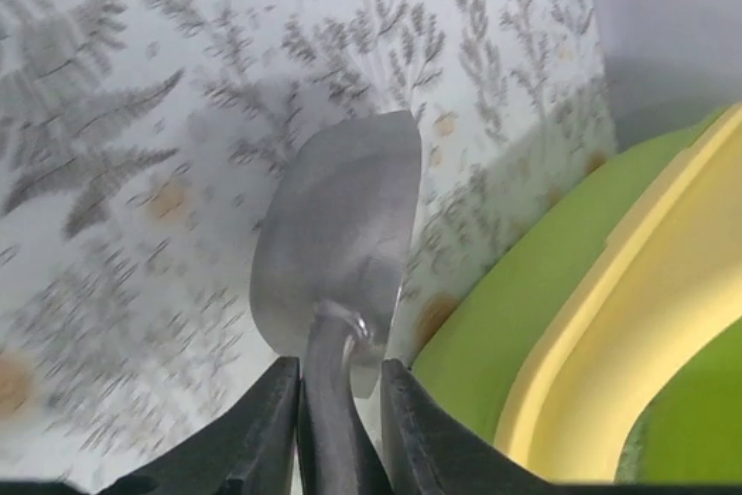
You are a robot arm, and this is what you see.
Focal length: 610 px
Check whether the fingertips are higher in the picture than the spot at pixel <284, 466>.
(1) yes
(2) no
1
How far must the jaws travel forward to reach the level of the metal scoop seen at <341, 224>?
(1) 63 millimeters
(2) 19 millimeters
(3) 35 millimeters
3
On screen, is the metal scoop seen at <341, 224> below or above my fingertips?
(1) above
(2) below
1
